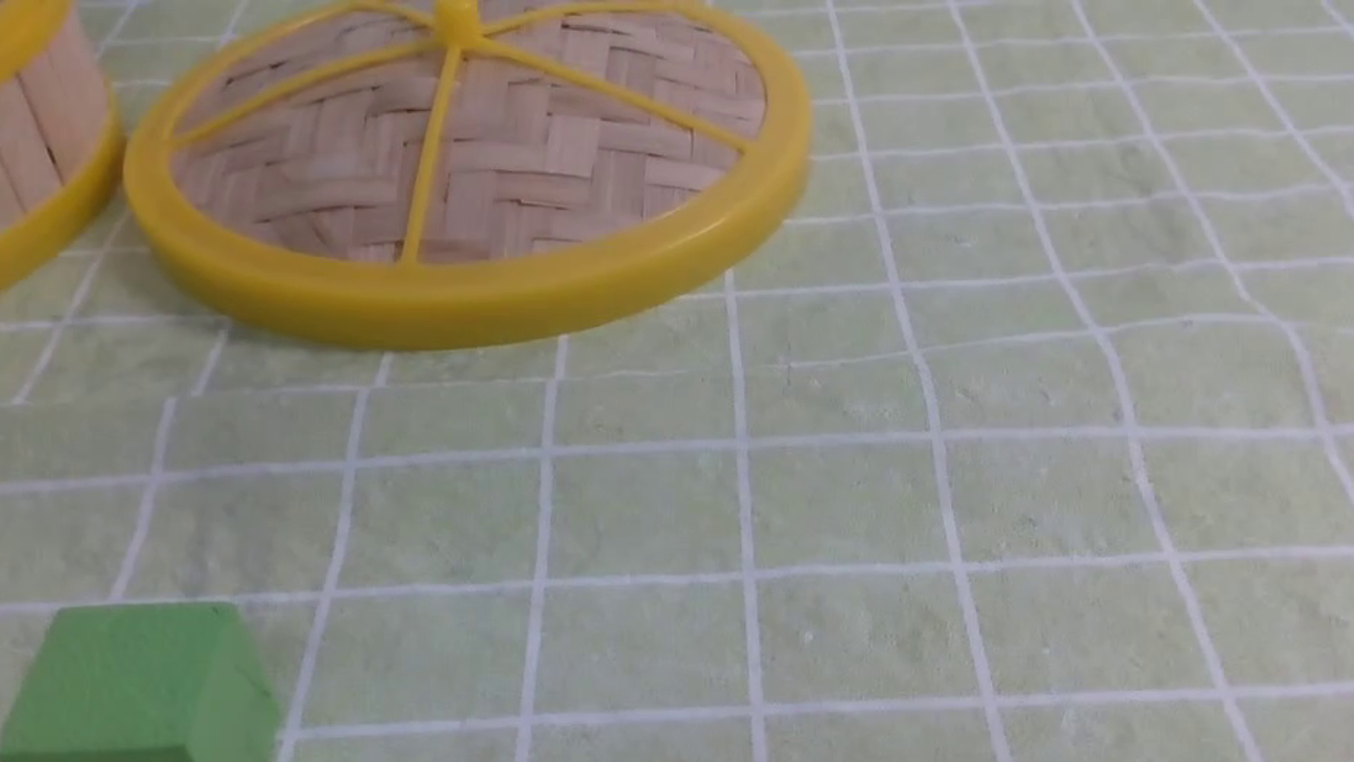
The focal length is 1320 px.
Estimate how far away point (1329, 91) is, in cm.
47.0
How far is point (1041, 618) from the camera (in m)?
0.290
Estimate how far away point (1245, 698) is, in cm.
27.2
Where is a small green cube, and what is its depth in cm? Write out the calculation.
Pixel: (139, 732)
Opposite edges: (1, 739), (278, 726)
Size in pixels = √((278 − 1)² + (739 − 726)²) = 277 px
Real size ≈ 5.1 cm
Depth = focal length × real size ÷ size in pixels = 1320 × 5.1 ÷ 277 = 24.3 cm
